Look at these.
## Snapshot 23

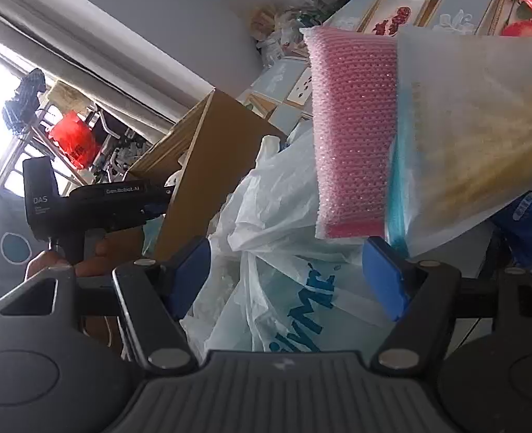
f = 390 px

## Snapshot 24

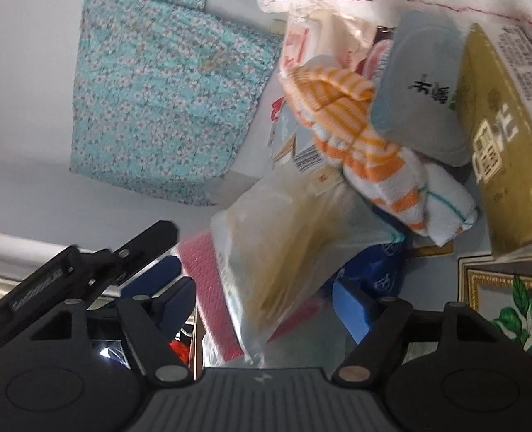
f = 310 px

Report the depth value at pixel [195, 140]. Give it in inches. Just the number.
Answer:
69.5
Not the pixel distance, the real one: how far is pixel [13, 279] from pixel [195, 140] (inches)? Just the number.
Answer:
62.7
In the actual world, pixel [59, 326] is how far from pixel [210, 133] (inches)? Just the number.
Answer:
69.4
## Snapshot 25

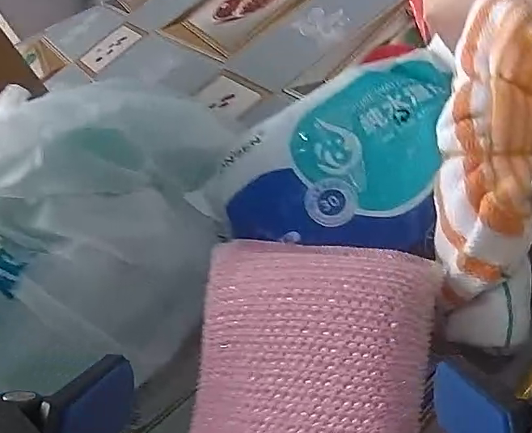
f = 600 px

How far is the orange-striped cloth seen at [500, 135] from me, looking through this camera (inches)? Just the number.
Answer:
7.1
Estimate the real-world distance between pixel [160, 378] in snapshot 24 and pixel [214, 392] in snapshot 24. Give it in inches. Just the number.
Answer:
0.5
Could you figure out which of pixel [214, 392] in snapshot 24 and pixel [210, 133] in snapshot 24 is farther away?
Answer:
pixel [210, 133] in snapshot 24
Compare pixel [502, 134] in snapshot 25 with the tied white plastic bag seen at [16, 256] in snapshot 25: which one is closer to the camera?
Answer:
pixel [502, 134] in snapshot 25
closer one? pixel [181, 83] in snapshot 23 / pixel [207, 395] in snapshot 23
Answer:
pixel [207, 395] in snapshot 23
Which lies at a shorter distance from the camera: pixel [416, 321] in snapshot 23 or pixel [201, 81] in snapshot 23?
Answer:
pixel [416, 321] in snapshot 23
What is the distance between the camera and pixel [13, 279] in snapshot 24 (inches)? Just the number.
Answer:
62.5
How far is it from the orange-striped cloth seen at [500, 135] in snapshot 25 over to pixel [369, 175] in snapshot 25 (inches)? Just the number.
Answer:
3.2
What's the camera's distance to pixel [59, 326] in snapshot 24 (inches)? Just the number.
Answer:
2.8
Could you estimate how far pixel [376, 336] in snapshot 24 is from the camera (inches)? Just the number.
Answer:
2.9
